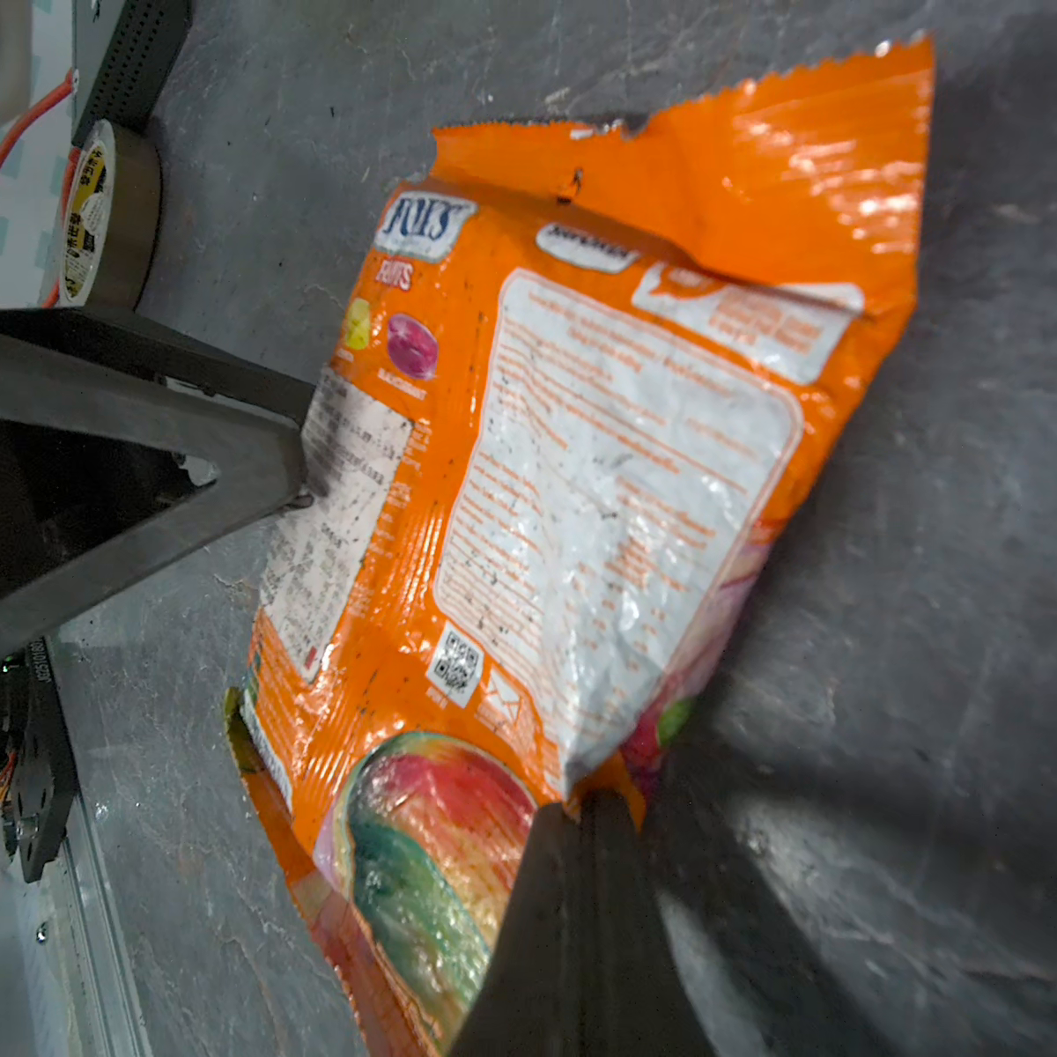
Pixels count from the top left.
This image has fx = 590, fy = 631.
true length of the orange bag	177 millimetres
